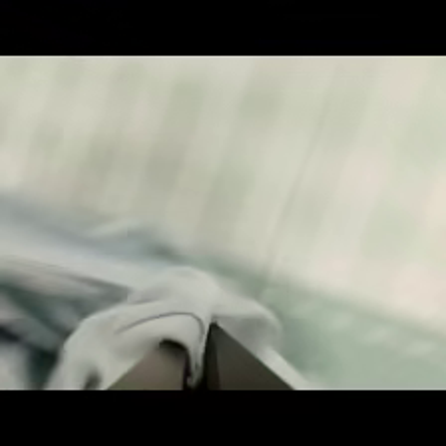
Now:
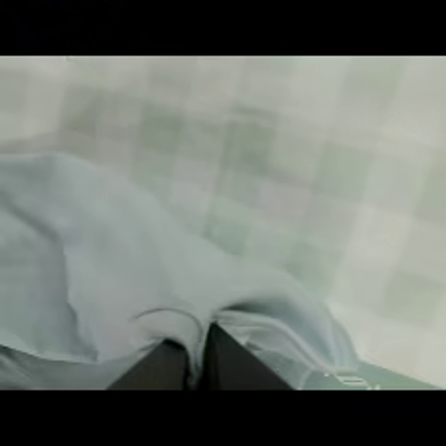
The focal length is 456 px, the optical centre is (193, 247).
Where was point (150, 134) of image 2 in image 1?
[242, 123]
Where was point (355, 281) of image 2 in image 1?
[428, 246]
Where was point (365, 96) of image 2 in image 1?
out of view
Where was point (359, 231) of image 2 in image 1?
[430, 201]
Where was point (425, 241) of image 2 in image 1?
out of view
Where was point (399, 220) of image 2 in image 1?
out of view
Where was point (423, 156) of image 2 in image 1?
out of view
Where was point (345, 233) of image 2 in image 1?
[417, 203]
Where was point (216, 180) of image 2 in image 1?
[297, 160]
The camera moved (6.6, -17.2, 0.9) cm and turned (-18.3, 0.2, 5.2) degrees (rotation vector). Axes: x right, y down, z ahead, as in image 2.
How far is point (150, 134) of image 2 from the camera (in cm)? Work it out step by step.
In image 1: (242, 123)
Lens distortion: small
Corrected for the turn = (242, 123) rotated by (18.3, -0.2, -5.2) degrees = (227, -60)
Parallax in y = -60 − 134 = -194 px
Pixels from centre = -60 − 247 = -307 px
Depth = (focal length × move down − pixels from centre × move ahead) / parallax = (456 × (-17.2) − (-307) × 0.9) / (-194) = (-7843.2 − (-276.3)) / (-194) = -7566.9 / (-194) = 39.0 cm
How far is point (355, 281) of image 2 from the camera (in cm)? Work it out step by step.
In image 1: (428, 246)
Lens distortion: small
Corrected for the turn = (428, 246) rotated by (18.3, -0.2, -5.2) degrees = (432, 72)
Parallax in y = 72 − 281 = -209 px
Pixels from centre = 72 − 247 = -175 px
Depth = (focal length × move down − pixels from centre × move ahead) / parallax = (456 × (-17.2) − (-175) × 0.9) / (-209) = (-7843.2 − (-157.5)) / (-209) = -7685.7 / (-209) = 36.8 cm
